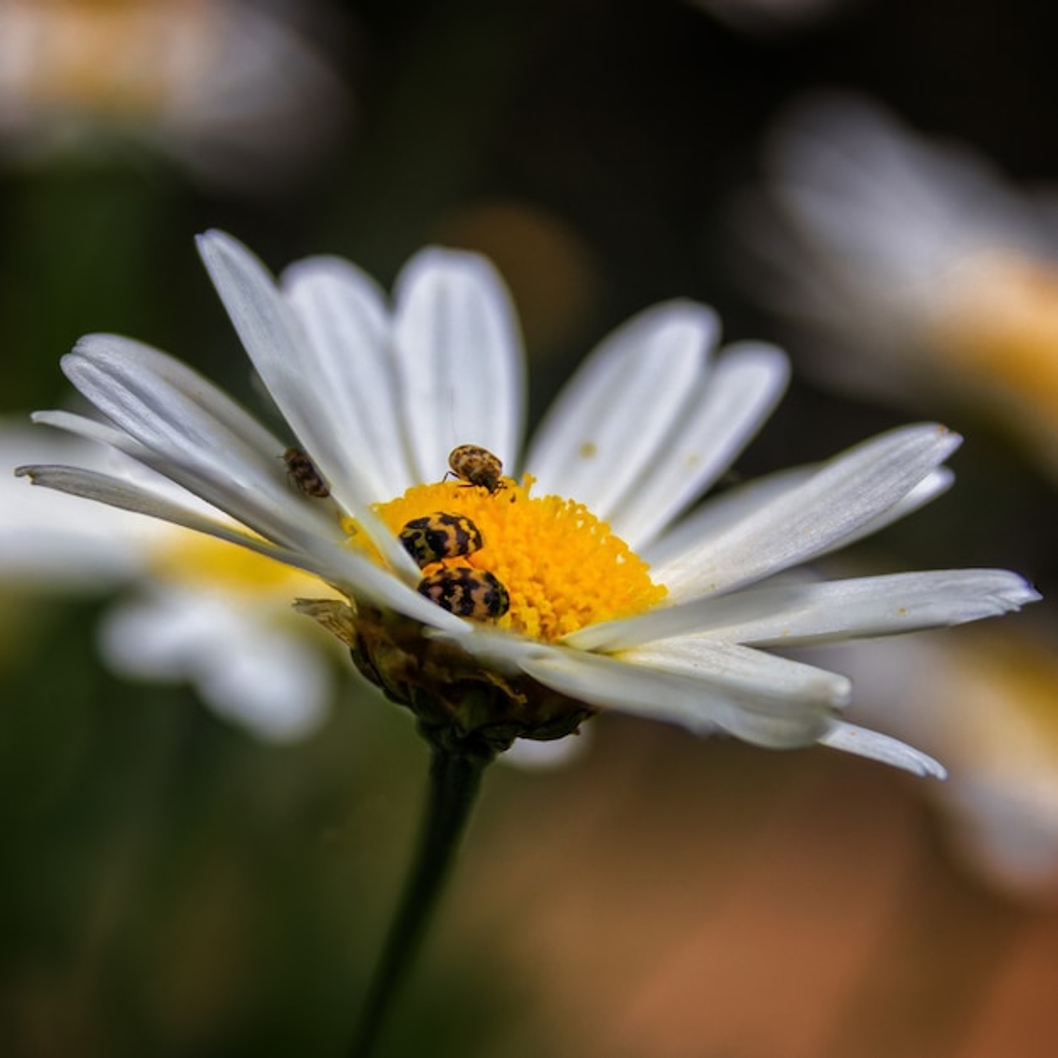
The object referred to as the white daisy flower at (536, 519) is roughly 4 cm long.
